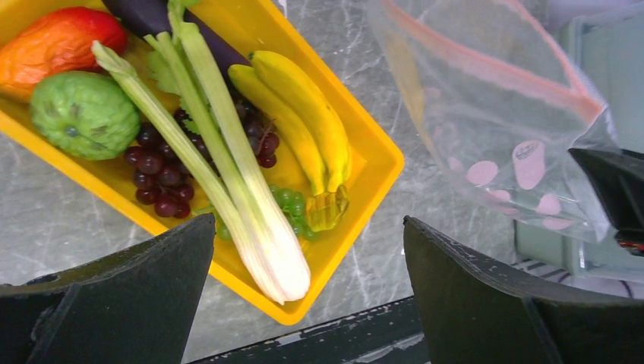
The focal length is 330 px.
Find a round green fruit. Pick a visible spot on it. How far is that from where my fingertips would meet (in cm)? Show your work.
Where the fingertips would meet: pixel (307, 222), depth ≈ 14.9 cm
Round green fruit: pixel (86, 119), depth ≈ 24.2 cm
Ahead = object depth − fingertip depth = 24.2 − 14.9 = 9.3 cm
Right of the fingertips ≈ -16.9 cm
Down from the fingertips ≈ -6.6 cm
Distance = √(ahead² + right² + down²) = √(9.3² + (-16.9)² + (-6.6)²) = 20.4 cm
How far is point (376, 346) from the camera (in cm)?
47.6
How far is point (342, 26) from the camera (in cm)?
44.5
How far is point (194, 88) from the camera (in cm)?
27.8
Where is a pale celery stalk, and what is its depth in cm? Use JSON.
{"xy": [112, 64], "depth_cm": 25.2}
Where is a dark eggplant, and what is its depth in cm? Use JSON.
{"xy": [153, 20], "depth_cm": 29.5}
